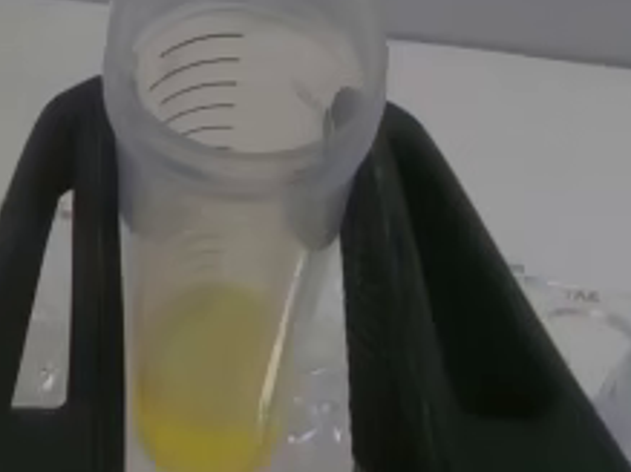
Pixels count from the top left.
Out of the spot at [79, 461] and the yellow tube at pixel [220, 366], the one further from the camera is the yellow tube at pixel [220, 366].
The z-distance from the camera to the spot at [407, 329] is 9.2 cm.
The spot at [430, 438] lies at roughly 8.1 cm from the camera.
